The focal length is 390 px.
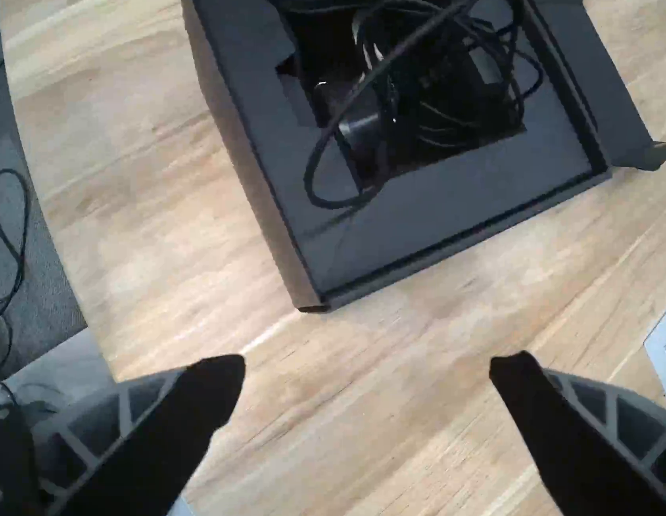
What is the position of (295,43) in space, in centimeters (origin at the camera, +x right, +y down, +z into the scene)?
(-2.2, -11.9, 20.8)

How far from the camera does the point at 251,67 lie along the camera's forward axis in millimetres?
200

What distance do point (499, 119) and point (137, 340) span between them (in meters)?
0.314

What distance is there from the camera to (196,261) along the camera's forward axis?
320mm

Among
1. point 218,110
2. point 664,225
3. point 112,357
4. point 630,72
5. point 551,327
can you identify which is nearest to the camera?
point 218,110

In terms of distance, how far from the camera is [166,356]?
30.5 cm

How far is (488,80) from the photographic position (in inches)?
9.71

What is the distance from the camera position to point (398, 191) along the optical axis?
0.205m

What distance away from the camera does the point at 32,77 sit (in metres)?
0.313

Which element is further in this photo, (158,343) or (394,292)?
(394,292)

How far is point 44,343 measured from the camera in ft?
3.072

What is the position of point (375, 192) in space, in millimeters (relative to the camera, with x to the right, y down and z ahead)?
(22, -35, 202)

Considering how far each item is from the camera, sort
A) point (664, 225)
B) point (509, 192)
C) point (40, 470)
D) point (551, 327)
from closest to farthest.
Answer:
point (40, 470) < point (509, 192) < point (551, 327) < point (664, 225)

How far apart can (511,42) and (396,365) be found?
0.271 metres

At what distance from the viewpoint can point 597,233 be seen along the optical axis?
0.408 meters

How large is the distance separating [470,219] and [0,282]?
3.945ft

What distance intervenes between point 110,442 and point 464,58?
28.6 centimetres

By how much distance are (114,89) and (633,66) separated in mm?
655

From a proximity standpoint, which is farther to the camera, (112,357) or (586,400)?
(112,357)

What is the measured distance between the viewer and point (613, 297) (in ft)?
1.316

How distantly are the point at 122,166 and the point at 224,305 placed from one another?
145 mm

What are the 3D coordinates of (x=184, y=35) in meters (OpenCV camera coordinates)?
(-0.141, -0.207, 0.345)

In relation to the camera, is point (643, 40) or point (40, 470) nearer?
point (40, 470)
